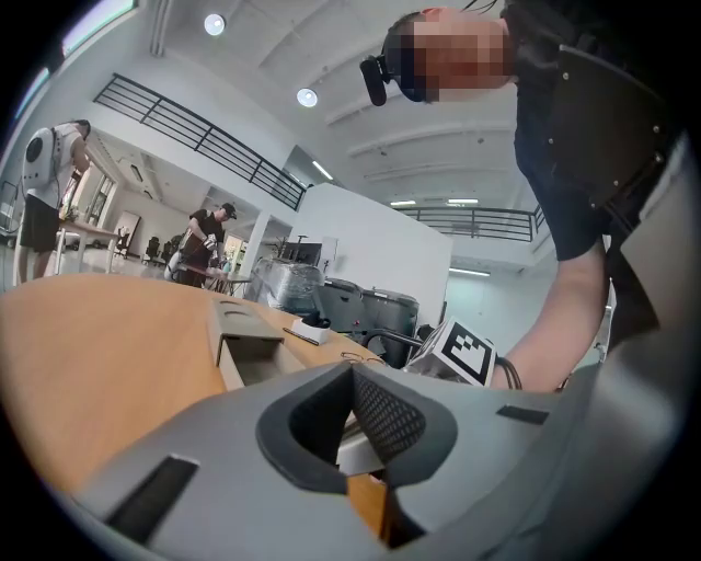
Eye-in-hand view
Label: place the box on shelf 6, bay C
> How far off is the spot @ (257, 356) from whoever took this picture, in feet? Number only.
1.1
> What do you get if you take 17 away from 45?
Taking 17 away from 45 leaves 28.
> Tell me the distance from the viewpoint to the point at (369, 285). (in feet) Number only.
10.7
> Kindly provide the distance between the point at (369, 285) and the spot @ (257, 356). (in feet) Number only.
9.7
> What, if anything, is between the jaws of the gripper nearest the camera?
Possibly a pale, light grey object
> What is the direct line distance between the point at (496, 244) and the point at (458, 240), in feet? Number only.
3.4
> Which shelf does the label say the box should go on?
Shelf 6
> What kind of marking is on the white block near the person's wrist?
It has a black and white square marker that looks like a blocky code.
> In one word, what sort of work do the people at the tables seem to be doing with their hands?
Handling
